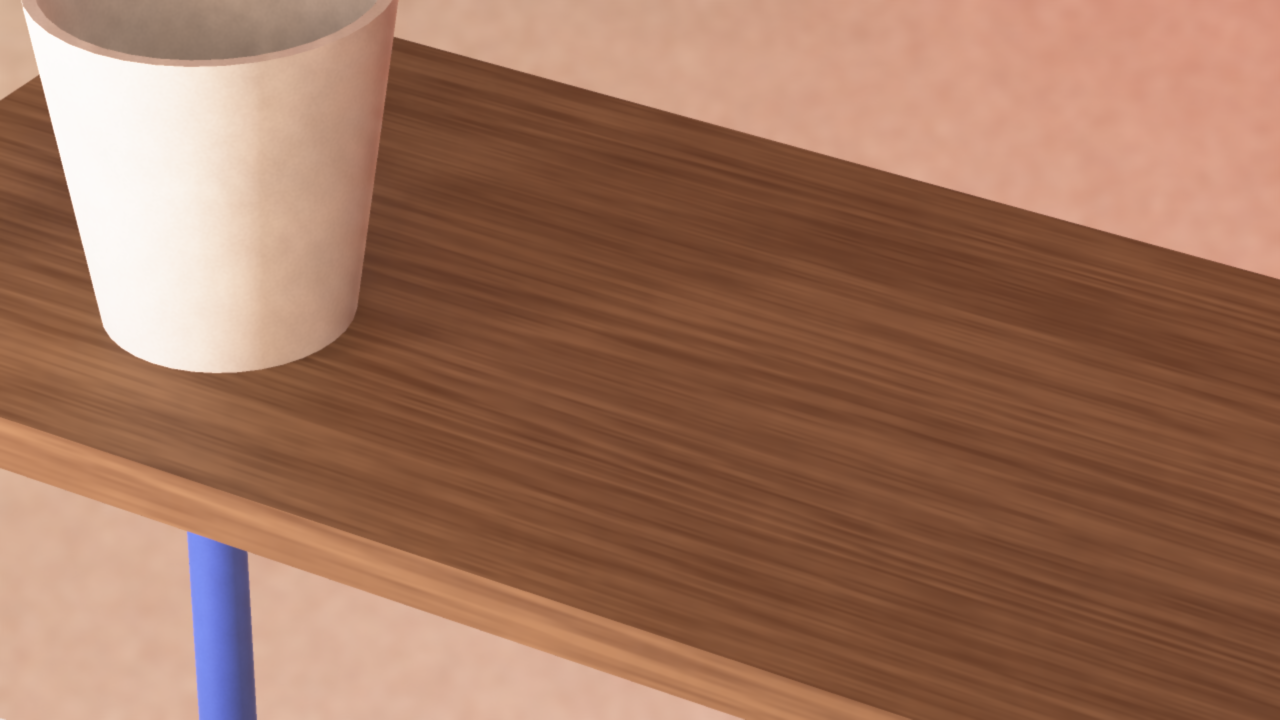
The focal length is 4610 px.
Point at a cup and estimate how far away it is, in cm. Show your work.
Location: (219, 166)
Opposite edges: (68, 186), (372, 186)
Apparent span = 372 - 68 = 304 px
True span ≈ 6.5 cm
Distance from the camera = focal length * true span / apparent span = 4610 * 6.5 / 304 = 98.6 cm
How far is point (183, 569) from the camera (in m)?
2.597
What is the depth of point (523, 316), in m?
1.017
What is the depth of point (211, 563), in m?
1.242
